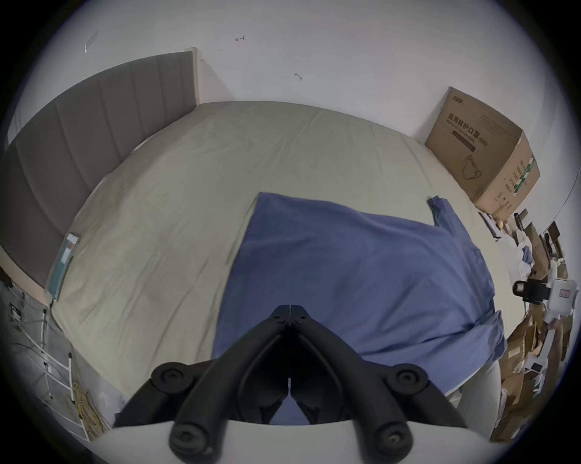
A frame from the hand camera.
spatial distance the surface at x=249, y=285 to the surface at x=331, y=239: 136 millimetres
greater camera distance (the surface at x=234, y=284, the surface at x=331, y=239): The surface at x=331, y=239
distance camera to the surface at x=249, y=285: 203 millimetres
